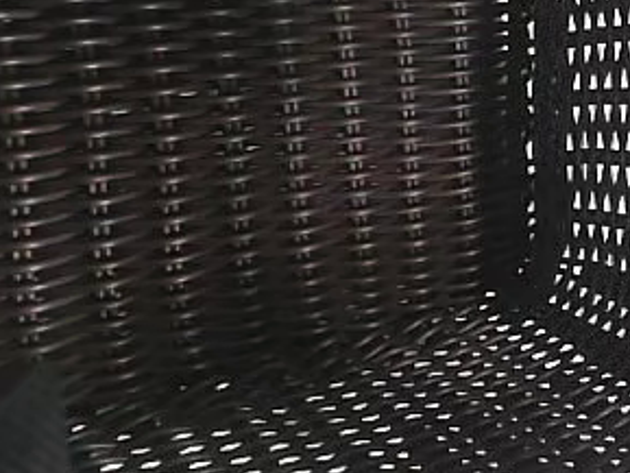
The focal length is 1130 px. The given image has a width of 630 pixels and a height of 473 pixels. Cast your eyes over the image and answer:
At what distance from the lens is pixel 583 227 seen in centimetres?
36.9

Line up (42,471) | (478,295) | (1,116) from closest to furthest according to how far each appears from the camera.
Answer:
(42,471) → (1,116) → (478,295)

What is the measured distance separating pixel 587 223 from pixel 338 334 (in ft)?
0.30

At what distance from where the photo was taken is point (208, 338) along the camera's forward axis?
0.32 m

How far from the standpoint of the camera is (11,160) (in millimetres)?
287

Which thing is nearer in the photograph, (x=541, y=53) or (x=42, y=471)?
(x=42, y=471)

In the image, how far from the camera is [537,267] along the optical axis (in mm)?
389

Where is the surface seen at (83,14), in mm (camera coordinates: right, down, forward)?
(-59, -57, 290)

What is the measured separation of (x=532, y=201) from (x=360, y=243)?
7.3cm

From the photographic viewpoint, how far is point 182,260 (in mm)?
315

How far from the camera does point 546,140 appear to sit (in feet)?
1.23

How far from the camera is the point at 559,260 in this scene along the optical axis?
382 mm

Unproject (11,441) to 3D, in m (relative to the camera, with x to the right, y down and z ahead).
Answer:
(-0.026, 0.018, 0.102)

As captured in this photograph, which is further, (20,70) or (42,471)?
(20,70)

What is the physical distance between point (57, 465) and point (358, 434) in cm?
19.8

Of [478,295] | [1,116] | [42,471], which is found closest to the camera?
[42,471]

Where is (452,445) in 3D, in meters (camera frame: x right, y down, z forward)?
(0.038, 0.057, 0.309)

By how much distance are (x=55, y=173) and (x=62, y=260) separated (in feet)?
0.07

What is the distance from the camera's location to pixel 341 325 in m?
0.35

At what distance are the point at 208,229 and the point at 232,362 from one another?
4.0 centimetres

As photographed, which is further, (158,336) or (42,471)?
(158,336)

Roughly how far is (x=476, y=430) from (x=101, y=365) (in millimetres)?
104

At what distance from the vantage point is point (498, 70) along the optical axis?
0.37m
